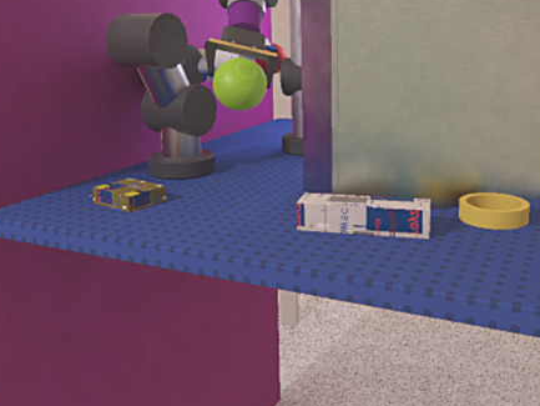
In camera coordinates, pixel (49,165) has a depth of 1092 millimetres.
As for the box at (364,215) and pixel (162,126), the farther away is pixel (162,126).
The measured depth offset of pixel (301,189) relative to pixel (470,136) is 149 millimetres.
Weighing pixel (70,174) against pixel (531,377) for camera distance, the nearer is pixel (70,174).
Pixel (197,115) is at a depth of 1116 millimetres.
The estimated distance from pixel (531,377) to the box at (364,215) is 1643 millimetres.
